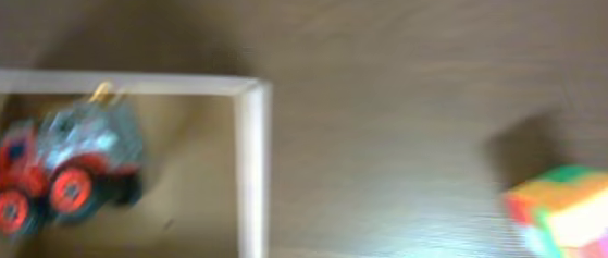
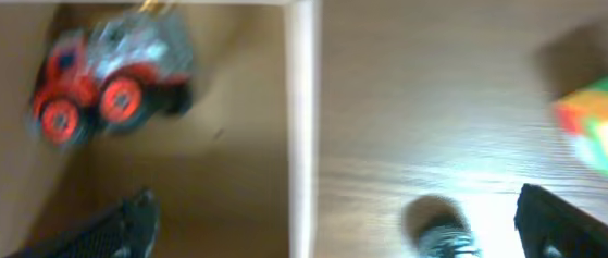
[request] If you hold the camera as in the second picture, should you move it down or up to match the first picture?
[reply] up
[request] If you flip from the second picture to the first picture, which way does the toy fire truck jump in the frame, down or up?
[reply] down
